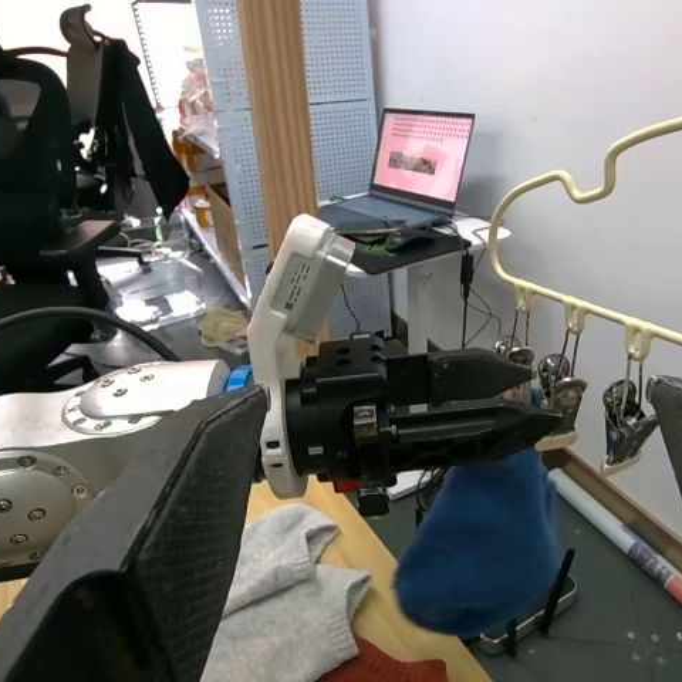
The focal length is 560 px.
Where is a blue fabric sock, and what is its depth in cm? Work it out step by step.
Pixel: (483, 557)
Opposite edges: (398, 568), (555, 529)
Apparent size = √((555 - 398)² + (568 - 529)²) = 162 px
True size ≈ 8.7 cm
Distance = focal length × true size / apparent size = 560 × 8.7 / 162 = 30.1 cm
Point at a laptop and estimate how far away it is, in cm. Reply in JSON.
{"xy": [422, 145], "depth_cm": 136.8}
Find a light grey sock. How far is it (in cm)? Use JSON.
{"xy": [284, 543], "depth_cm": 42.9}
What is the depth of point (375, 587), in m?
0.405
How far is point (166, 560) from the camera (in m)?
0.065
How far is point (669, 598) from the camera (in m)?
1.088
